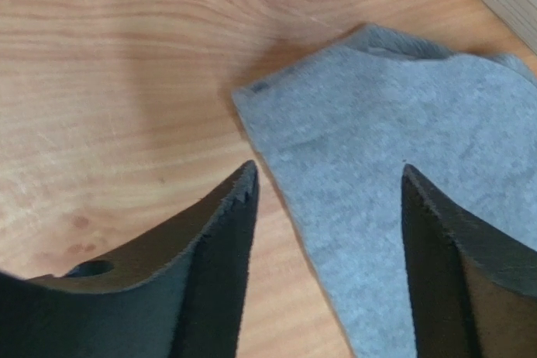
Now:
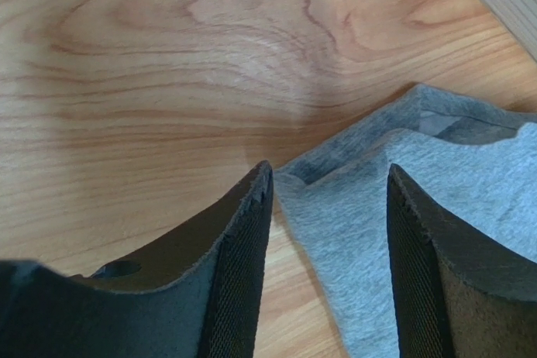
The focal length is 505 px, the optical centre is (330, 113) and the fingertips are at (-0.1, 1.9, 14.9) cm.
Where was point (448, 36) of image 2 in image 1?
out of view
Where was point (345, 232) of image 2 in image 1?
[293, 139]
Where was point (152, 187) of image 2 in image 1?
[134, 97]
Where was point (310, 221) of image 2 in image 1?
[261, 127]
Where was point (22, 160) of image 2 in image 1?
[32, 65]
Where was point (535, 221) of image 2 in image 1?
[500, 161]
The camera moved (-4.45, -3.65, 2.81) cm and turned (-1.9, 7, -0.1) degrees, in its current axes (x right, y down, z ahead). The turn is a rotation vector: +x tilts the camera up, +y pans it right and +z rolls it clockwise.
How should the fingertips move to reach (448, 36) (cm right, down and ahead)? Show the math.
In image 1: out of view, so can't triangulate
Depth ≈ 20.3 cm
Right of the camera = (x − centre x) × depth ÷ focal length = (448 − 330) × 20.3 ÷ 505 = 4.7 cm
Down from the camera = (y − centre y) × depth ÷ focal length = (36 − 113) × 20.3 ÷ 505 = -3.1 cm
Offset = (right, down, depth) − fingertips = (4.7, -3.1, 20.3) − (-0.1, 1.9, 14.9) = (4.8, -5.0, 5.4) cm
Is that point where the fingertips would close? no
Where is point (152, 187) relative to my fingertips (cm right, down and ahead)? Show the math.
In image 1: (134, 97)
Lens distortion: small
With the camera's turn undone = (134, 97) rotated by (1.9, -7, 0.1) degrees = (59, 78)
Parallax in y = 78 − 187 = -109 px
Pixels from centre = 78 − 113 = -35 px
Depth = (focal length × move down − pixels from centre × move ahead) ÷ parallax = (505 × (-3.65) − (-35) × 2.81) ÷ (-109) = (-1843.25 − (-98.35)) ÷ (-109) = -1744.9 ÷ (-109) = 16.0 cm
Right of the camera = (x − centre x) × depth ÷ focal length = (152 − 330) × 16.0 ÷ 505 = -5.6 cm
Down from the camera = (y − centre y) × depth ÷ focal length = (187 − 113) × 16.0 ÷ 505 = 2.3 cm
Offset = (right, down, depth) − fingertips = (-5.6, 2.3, 16.0) − (-0.1, 1.9, 14.9) = (-5.5, 0.4, 1.1) cm
Is that point where the fingertips would close? no
